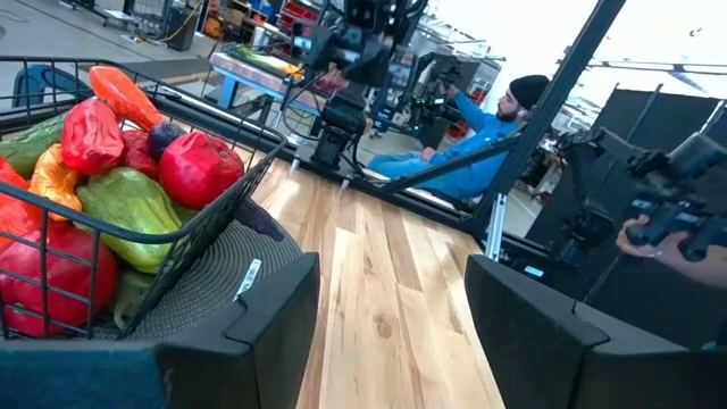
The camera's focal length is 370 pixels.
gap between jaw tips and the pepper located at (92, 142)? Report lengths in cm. Roughly 27.6 centimetres
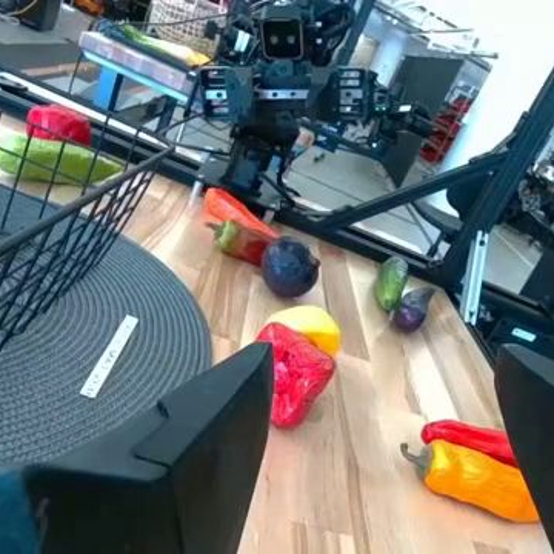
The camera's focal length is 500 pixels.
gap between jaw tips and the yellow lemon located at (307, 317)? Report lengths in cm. Roughly 31.7 centimetres
